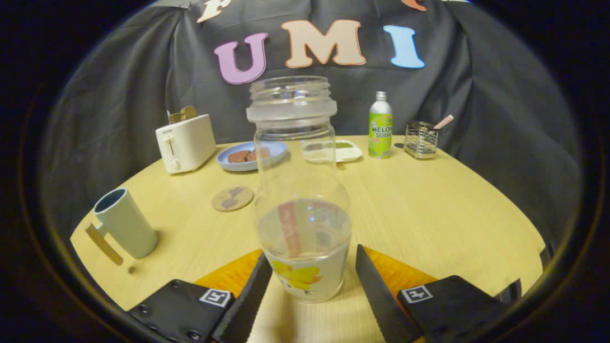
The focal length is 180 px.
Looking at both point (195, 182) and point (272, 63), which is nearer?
point (195, 182)

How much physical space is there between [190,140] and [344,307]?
1.907 ft

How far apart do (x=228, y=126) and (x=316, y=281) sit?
964mm

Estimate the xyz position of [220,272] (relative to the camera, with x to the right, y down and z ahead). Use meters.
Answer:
(-0.058, 0.076, 0.095)

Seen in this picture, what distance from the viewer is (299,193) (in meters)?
0.09

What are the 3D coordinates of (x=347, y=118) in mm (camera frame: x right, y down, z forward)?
(186, -275, 775)

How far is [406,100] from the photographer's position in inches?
25.21

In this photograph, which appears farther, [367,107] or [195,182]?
[367,107]

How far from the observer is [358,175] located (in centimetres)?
37.7

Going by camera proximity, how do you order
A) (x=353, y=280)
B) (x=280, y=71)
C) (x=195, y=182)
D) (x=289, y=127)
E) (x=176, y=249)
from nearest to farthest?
(x=289, y=127), (x=353, y=280), (x=176, y=249), (x=195, y=182), (x=280, y=71)

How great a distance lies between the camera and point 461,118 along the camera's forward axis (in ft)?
1.90

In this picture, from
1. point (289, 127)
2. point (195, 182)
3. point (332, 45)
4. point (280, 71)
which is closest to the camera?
point (289, 127)

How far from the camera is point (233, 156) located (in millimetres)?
546

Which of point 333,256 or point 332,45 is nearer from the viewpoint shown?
point 333,256

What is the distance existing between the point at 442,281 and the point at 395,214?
0.21m

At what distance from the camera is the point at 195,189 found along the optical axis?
38.6 cm

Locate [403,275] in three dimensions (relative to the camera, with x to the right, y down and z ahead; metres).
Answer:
(0.061, 0.075, 0.086)

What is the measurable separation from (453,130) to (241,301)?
3.107 feet

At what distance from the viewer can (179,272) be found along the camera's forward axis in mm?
173

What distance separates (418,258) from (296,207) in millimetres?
196

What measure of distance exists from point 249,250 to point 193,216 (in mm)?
155

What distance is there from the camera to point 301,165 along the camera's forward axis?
0.277 feet

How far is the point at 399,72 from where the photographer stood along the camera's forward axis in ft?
1.95
